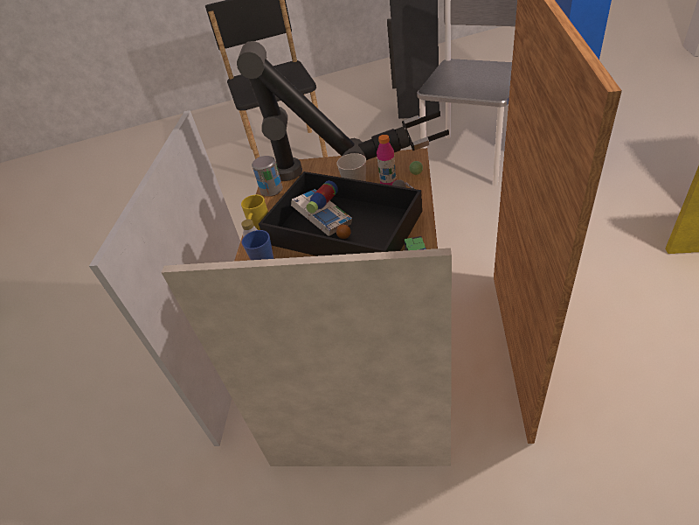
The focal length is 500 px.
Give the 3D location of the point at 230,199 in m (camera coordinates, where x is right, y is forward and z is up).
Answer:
(-0.666, 2.781, 0.349)

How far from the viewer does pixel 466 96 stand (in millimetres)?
2302

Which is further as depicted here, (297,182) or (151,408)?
(151,408)

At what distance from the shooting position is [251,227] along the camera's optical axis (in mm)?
1307

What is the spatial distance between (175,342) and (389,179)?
31.36 inches

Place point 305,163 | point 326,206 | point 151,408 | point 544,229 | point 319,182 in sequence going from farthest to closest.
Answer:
point 151,408, point 305,163, point 319,182, point 326,206, point 544,229

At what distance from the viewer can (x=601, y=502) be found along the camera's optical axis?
4.660ft

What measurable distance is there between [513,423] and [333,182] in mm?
971

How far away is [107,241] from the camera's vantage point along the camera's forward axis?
46.26 inches

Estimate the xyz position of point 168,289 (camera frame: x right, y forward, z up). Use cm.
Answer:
(-51.9, 142.4, -7.6)

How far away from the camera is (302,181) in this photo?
1523 mm

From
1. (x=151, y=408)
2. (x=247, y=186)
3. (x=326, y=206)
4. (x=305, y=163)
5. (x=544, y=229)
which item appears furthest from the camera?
(x=247, y=186)

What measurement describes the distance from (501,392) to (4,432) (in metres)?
1.838

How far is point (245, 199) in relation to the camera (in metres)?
1.434

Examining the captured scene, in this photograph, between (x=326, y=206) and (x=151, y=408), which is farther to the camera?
(x=151, y=408)

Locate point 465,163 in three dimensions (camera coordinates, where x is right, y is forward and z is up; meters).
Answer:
(0.633, 2.721, 0.542)

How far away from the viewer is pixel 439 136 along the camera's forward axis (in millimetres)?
1543

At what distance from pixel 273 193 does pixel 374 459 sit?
0.892 m

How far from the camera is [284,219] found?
1.474m

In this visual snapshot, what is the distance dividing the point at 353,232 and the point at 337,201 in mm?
159

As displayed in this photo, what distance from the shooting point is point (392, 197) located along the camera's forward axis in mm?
1434

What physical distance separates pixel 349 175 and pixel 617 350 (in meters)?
1.144

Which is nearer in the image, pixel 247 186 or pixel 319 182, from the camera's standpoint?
pixel 319 182
